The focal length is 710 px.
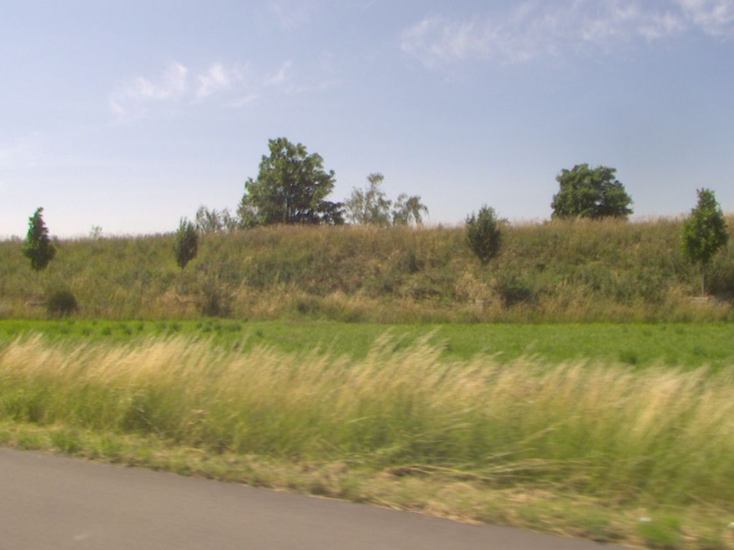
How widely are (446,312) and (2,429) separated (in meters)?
32.6

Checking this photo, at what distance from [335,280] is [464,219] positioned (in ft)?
29.1

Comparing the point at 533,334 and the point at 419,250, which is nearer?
the point at 533,334

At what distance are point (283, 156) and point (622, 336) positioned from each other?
37.0 metres

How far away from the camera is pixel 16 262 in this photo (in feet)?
162

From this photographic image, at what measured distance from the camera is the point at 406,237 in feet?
154

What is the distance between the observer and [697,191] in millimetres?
39165

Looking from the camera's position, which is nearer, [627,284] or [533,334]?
[533,334]

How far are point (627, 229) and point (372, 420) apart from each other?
135 ft

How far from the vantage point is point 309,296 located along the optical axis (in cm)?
4344

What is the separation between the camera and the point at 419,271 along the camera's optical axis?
44017 mm

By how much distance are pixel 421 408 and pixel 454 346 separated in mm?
17964

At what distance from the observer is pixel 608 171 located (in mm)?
62617

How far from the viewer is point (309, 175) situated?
200ft

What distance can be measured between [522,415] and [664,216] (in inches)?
1667

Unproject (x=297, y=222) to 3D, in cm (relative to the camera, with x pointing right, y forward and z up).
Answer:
(-577, 5829, 413)

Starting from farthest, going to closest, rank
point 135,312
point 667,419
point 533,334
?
point 135,312
point 533,334
point 667,419

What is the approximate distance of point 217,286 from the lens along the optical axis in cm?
4399

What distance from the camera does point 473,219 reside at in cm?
4130

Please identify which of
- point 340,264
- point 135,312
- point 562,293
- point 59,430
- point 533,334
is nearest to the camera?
point 59,430

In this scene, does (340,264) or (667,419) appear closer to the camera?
(667,419)

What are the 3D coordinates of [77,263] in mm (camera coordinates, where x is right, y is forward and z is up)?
(-20237, 48635, 791)

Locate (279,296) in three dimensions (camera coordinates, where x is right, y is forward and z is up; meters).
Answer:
(-5.30, 42.56, -1.22)
